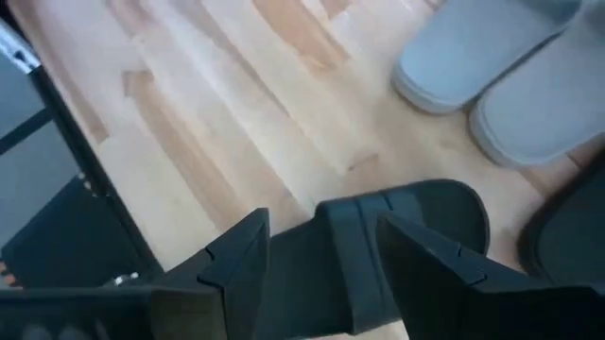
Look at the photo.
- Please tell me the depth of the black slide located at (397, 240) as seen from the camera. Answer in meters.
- The depth is 0.090 meters.
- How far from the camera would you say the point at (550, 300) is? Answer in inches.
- 1.7 inches from the camera.
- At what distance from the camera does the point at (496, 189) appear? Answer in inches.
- 10.7 inches.
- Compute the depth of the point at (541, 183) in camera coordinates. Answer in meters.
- I'd say 0.270 meters.
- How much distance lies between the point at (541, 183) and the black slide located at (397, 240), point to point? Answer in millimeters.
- My estimate is 257 millimeters.
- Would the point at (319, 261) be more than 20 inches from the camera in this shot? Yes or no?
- No
